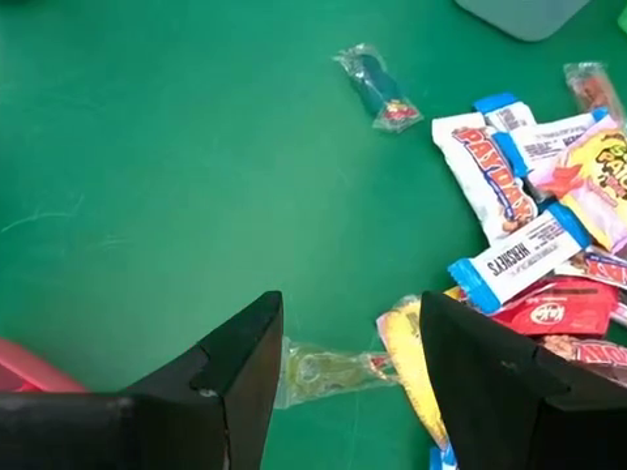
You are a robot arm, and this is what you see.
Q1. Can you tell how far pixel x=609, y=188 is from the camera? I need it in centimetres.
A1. Around 26.5 centimetres.

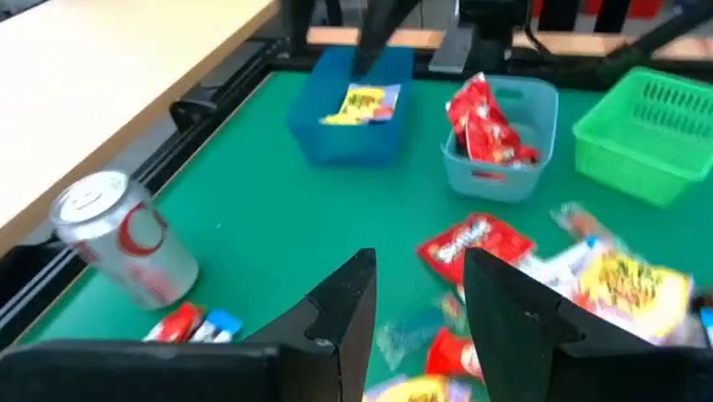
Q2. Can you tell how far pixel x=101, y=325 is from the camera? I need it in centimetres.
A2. Around 36.4 centimetres.

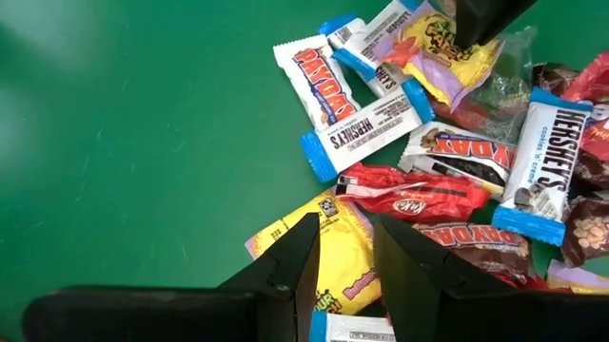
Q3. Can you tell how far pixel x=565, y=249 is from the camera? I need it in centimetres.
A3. Around 18.1 centimetres.

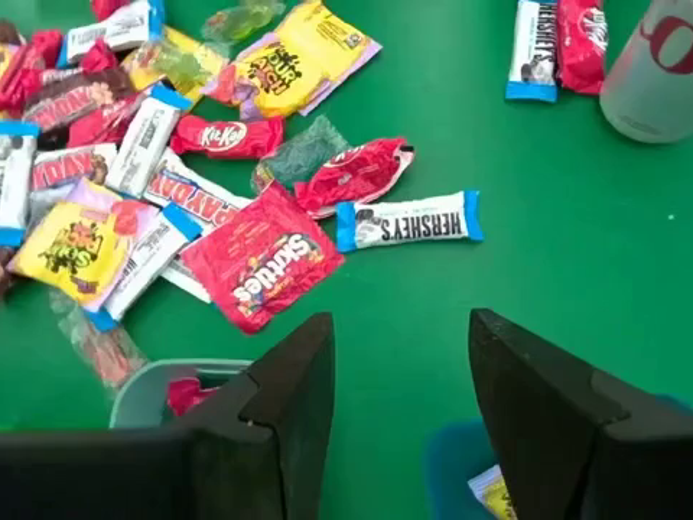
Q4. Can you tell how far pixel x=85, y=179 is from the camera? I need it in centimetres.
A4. Around 32.9 centimetres.

